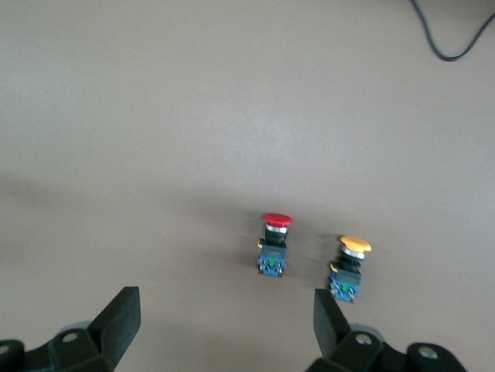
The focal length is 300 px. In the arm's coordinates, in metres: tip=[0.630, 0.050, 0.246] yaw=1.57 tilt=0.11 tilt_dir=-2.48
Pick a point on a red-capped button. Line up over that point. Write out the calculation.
Red-capped button: pixel (275, 220)
Where the gripper would land: (253, 225)
Error right in the image ≈ 0.031 m
Error up in the image ≈ 0.011 m
Image right, in the arm's axes = (cos(yaw), sin(yaw)) = (cos(1.57), sin(1.57)) = (0.001, 1.000)
Image up, in the arm's axes = (-sin(yaw), cos(yaw)) = (-1.000, 0.001)
Move = error right · image right + error up · image up = 0.031 · (0.001, 1.000) + 0.011 · (-1.000, 0.001) = (-0.011, 0.031) m
Goal = tip + move = (0.630, 0.050) + (-0.011, 0.031) = (0.619, 0.081) m
Length of the move = √((-0.011)² + 0.031²) = 0.033 m
Lined up already (within 0.02 m)? 0.033 ≥ 0.02, so no
